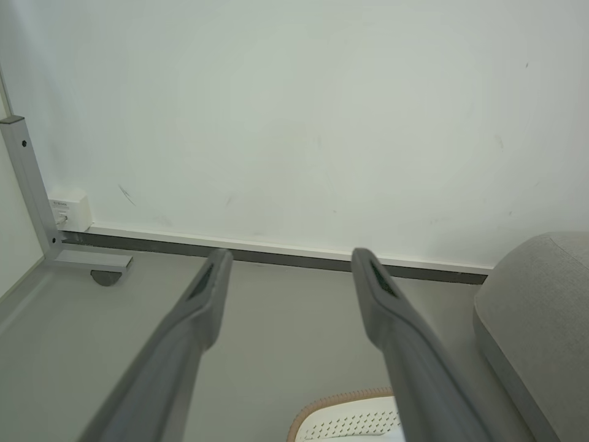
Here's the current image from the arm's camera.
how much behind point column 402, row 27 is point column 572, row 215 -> About 0.237 m.
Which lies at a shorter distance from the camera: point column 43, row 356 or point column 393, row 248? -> Point column 43, row 356.
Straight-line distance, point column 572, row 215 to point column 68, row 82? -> About 1.316 m.
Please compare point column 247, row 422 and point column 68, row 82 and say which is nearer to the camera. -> Point column 247, row 422.
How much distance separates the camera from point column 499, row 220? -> About 0.836 m.
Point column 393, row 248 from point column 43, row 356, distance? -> About 0.859 m.
